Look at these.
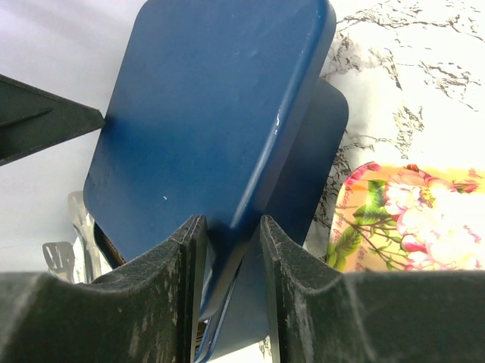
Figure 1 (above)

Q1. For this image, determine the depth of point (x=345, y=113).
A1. roughly 17.5 cm

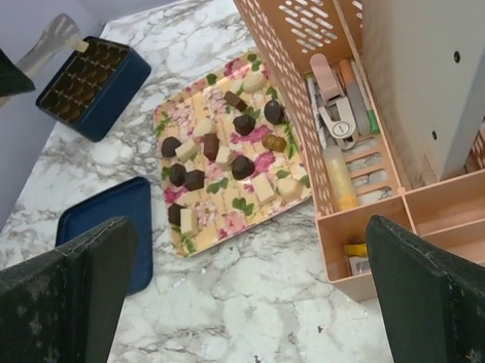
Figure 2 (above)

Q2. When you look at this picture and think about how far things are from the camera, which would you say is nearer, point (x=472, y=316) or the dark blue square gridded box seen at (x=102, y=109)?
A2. point (x=472, y=316)

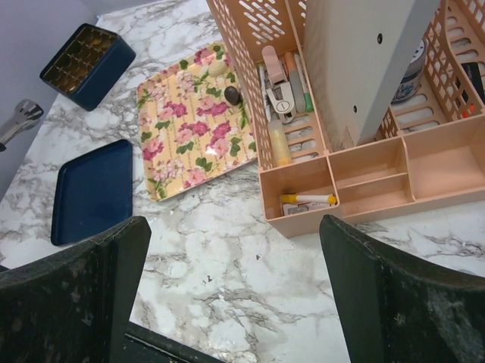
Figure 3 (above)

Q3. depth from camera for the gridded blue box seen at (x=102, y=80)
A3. roughly 66.9 cm

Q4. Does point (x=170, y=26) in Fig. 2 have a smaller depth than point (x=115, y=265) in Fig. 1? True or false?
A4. false

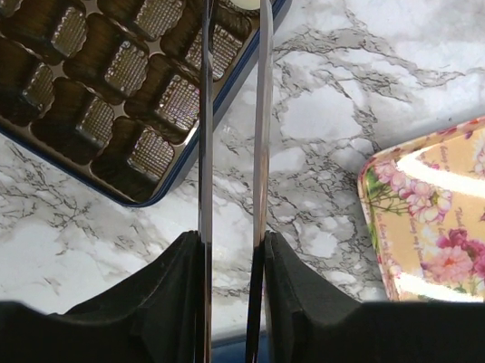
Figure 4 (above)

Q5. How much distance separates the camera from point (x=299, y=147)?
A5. roughly 26.5 cm

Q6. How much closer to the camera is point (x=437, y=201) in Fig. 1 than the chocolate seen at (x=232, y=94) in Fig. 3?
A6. 37.9 cm

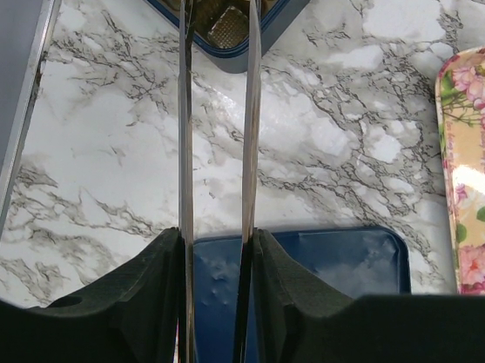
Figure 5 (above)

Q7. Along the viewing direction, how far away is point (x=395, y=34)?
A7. roughly 26.2 cm

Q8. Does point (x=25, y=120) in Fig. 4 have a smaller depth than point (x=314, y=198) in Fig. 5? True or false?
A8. true

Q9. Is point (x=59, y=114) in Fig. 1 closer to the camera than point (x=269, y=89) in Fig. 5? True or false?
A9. true

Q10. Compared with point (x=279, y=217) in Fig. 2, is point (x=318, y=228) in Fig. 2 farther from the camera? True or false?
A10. false

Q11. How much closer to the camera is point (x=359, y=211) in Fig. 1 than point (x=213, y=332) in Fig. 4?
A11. 12.8 cm

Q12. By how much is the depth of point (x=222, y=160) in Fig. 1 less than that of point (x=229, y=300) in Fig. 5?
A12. 14.5 cm

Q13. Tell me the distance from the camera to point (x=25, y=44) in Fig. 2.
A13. roughly 85.5 cm

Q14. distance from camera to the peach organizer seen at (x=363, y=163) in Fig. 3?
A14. roughly 36.1 cm

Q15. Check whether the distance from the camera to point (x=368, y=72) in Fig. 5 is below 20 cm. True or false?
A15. false

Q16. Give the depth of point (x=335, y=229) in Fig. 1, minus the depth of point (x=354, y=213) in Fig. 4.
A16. -11.2 cm

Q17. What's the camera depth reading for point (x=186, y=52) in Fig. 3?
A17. roughly 64.5 cm

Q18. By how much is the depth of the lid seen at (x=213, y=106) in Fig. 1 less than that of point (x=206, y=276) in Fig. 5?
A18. 13.3 cm

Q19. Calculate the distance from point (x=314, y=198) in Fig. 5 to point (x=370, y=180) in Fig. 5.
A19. roughly 4.6 cm

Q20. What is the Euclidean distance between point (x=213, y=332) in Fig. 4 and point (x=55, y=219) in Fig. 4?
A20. roughly 15.7 cm

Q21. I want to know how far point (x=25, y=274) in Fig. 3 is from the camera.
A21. roughly 7.6 cm

